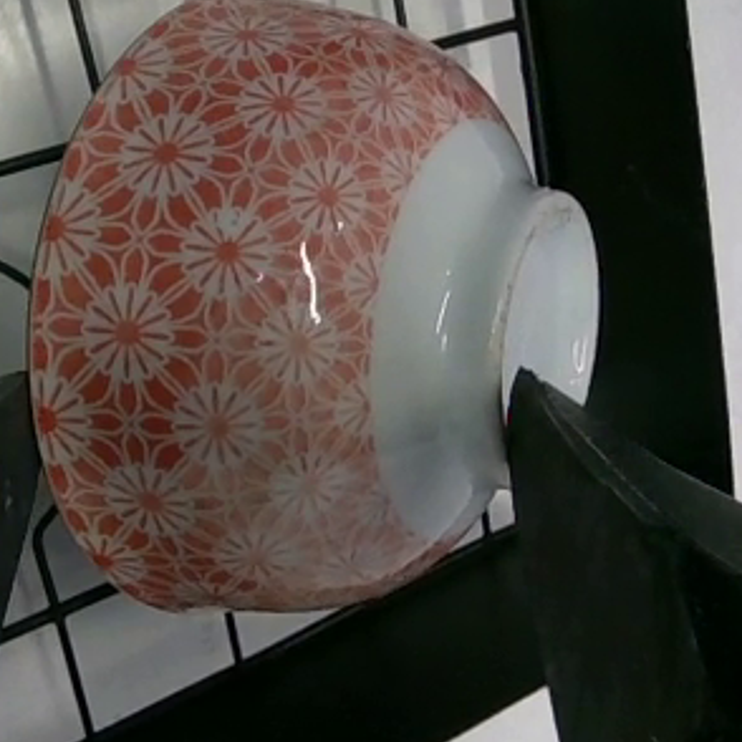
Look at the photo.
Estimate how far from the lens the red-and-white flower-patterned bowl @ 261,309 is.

13.0 cm, roughly.

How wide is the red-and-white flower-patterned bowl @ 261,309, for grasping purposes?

Best guess: 8.2 cm.

